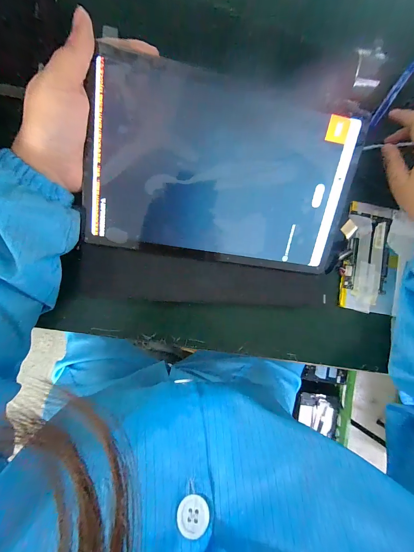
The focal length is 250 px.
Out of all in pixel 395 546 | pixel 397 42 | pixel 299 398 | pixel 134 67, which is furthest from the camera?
pixel 397 42

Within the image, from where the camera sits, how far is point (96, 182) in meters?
0.212

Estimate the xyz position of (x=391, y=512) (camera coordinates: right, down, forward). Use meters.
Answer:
(0.114, 0.146, 0.153)

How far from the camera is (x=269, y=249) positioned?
25.1cm

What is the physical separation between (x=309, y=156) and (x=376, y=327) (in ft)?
0.714

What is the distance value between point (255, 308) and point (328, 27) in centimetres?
222.8

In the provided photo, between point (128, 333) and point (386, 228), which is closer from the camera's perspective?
point (128, 333)

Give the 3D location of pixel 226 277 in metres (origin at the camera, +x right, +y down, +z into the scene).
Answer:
(0.021, 0.002, 0.274)

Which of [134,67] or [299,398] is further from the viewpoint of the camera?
[299,398]

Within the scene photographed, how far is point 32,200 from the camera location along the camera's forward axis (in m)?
0.179

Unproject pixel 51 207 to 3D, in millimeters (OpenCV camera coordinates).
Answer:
(-120, -53, 191)

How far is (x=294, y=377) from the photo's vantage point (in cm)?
50.0

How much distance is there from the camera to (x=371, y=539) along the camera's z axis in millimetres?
147

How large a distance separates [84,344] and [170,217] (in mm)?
317

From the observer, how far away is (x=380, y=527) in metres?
0.149

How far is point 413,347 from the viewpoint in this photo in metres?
0.268

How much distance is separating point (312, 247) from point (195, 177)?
0.135 meters

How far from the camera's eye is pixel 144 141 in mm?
203

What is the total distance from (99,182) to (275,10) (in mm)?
2331

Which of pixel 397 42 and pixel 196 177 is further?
pixel 397 42

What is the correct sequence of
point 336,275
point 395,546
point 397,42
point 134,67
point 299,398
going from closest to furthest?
point 395,546
point 134,67
point 336,275
point 299,398
point 397,42

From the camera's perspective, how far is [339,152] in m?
0.226

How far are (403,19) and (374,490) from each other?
6.939 feet
